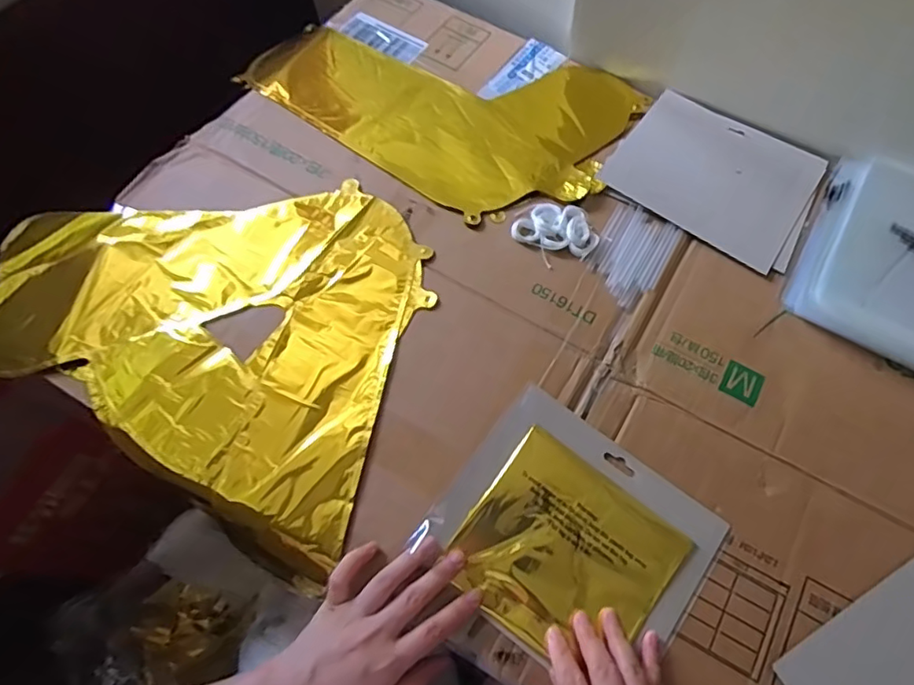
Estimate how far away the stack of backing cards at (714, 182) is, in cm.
60.0
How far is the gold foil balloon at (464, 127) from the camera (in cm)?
63.3
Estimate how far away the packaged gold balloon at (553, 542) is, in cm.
44.6
